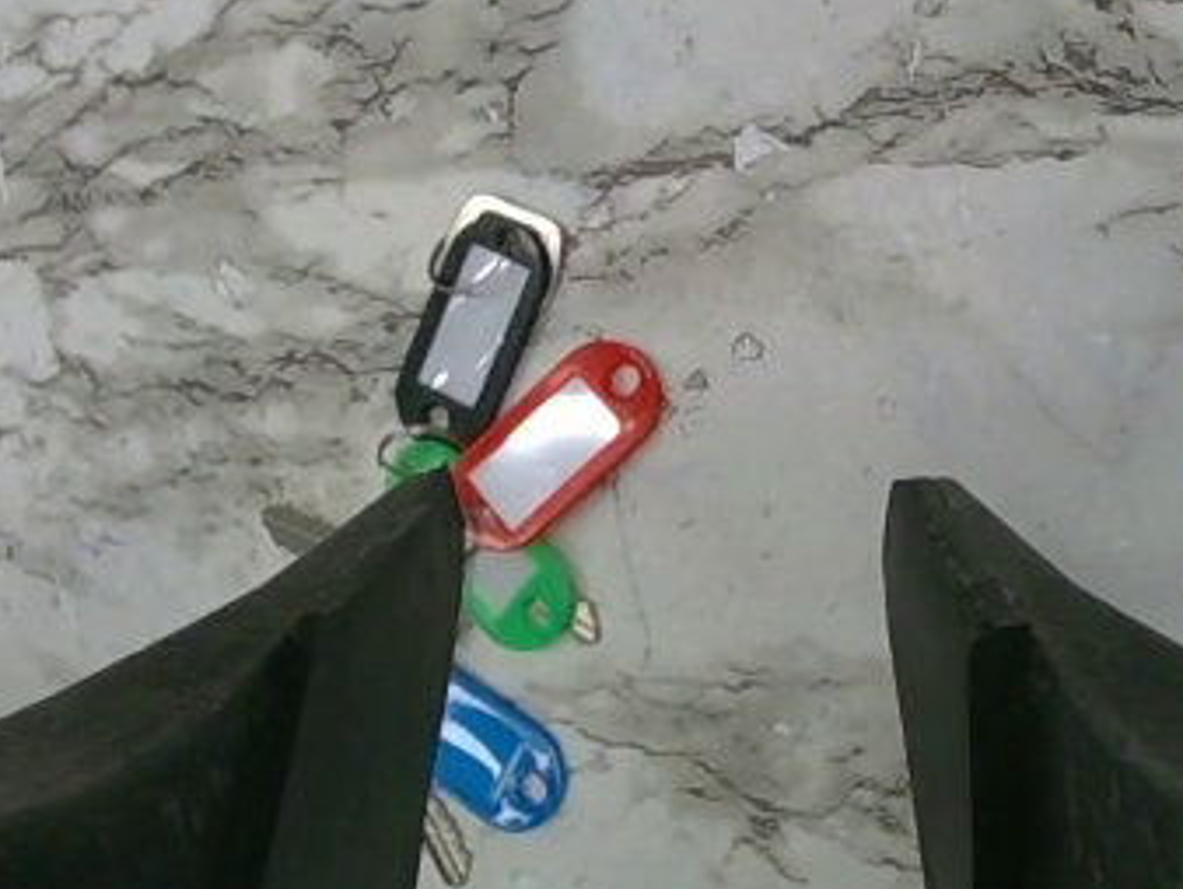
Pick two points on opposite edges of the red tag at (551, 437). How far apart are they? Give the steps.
True size ≈ 2.2 cm
Edges: (518, 402), (594, 484)
Apparent size = √((594 - 518)² + (484 - 402)²) = 112 px
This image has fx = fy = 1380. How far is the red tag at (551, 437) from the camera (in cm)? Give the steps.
Distance = focal length · true size / apparent size = 1380 · 2.2 / 112 = 27.1 cm
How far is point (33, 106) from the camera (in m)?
0.323
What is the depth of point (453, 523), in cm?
14.0
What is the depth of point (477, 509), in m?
0.265
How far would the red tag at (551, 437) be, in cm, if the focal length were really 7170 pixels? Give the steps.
Distance = focal length · true size / apparent size = 7170 · 2.2 / 112 = 140.8 cm
